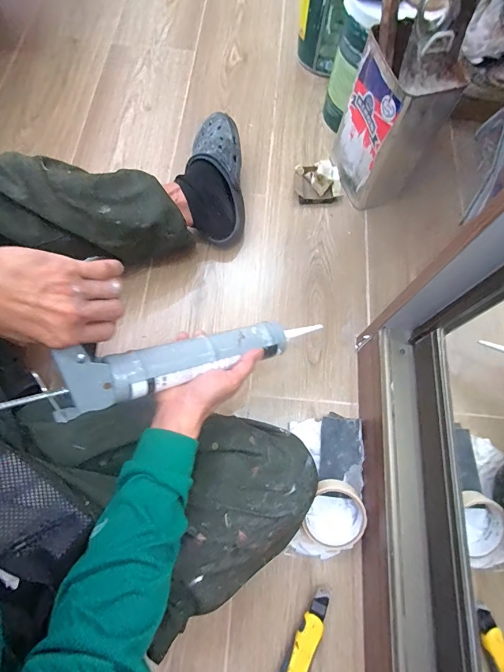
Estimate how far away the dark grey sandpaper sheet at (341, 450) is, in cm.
53.7
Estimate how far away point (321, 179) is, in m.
0.70
